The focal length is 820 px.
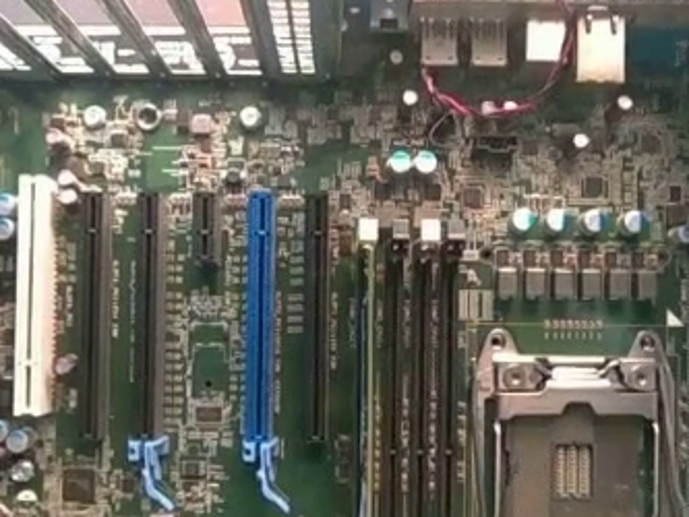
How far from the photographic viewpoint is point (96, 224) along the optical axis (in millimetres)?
296

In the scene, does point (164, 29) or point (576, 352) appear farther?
point (576, 352)

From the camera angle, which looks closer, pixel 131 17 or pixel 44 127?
pixel 131 17

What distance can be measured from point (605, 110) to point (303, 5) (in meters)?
0.14

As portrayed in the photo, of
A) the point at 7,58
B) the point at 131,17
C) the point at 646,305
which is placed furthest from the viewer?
the point at 646,305

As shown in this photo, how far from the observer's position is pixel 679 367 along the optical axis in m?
0.30

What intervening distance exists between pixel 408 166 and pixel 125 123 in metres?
0.11

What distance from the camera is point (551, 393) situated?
0.964 ft

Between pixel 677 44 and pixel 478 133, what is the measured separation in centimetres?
8.2

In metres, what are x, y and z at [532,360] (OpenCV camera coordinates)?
(0.069, 0.038, 0.299)

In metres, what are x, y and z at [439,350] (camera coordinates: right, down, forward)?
(0.035, 0.034, 0.301)

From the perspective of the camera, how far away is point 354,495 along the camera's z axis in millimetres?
297

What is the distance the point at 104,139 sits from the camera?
0.31 meters

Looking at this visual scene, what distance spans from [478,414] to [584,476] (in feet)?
0.15

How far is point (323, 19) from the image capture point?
9.53 inches

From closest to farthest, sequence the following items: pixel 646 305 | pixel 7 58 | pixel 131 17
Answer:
pixel 131 17 < pixel 7 58 < pixel 646 305

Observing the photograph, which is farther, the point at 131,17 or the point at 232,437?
the point at 232,437

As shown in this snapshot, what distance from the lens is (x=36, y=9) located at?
0.24m

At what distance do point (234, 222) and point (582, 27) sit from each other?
0.462 ft

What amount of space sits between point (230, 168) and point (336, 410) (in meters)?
0.10

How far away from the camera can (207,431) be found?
29.9cm

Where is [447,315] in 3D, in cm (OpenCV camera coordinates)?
(3.8, 2.1, 30.1)

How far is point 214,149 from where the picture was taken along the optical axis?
30.8 cm
